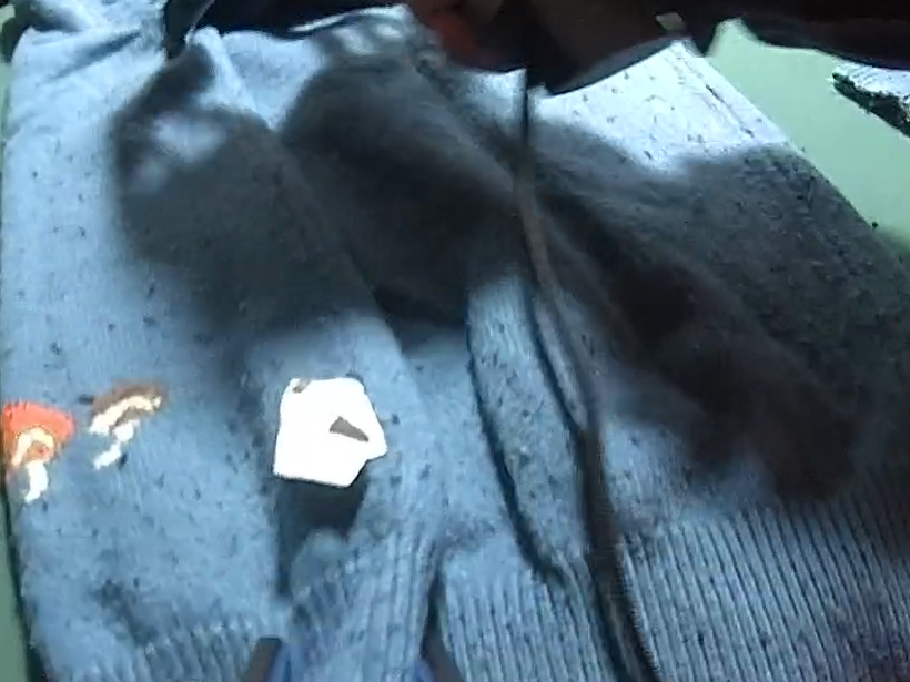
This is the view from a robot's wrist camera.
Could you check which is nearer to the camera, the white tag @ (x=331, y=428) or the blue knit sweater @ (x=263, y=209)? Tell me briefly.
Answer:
The white tag, by the look of it.
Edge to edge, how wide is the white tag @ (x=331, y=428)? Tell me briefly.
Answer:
About 2.5 cm across.
